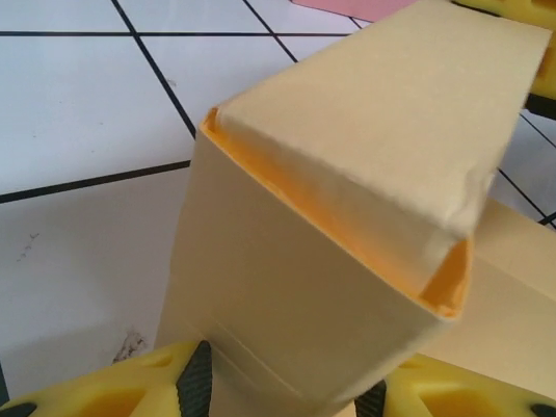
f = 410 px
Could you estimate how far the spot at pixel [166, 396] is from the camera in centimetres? From the look of it, the spot at pixel [166, 396] is 6.6 centimetres from the camera.
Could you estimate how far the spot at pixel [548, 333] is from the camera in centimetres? From the look of it, the spot at pixel [548, 333] is 19.3 centimetres from the camera.
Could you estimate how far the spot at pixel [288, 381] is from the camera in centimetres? From the look of it, the spot at pixel [288, 381] is 7.8 centimetres from the camera.
